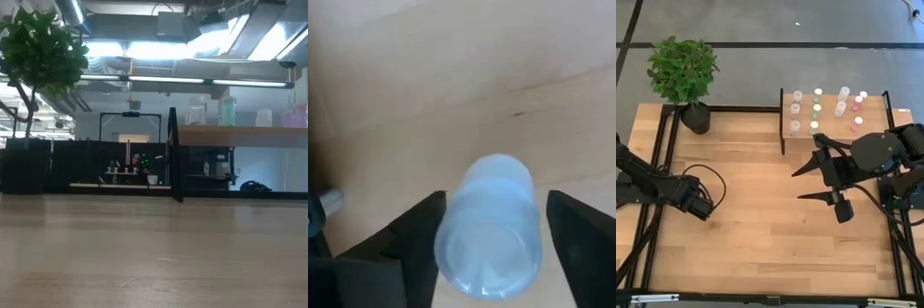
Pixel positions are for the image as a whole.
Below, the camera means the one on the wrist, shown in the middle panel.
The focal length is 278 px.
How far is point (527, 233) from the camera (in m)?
0.078
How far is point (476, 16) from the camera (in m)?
0.122
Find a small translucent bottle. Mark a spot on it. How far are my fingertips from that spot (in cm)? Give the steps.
Where the fingertips would meet: at (493, 205), depth ≈ 11.0 cm
Small translucent bottle: at (490, 223), depth ≈ 7.6 cm
Forward = object depth - fingertip depth = 7.6 - 11.0 = -3.4 cm
Right of the fingertips ≈ -0.4 cm
Down from the fingertips ≈ -0.1 cm
Straight-line distance = √(forward² + right² + down²) = √((-3.4)² + (-0.4)² + (-0.1)²) = 3.4 cm
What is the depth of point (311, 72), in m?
0.142
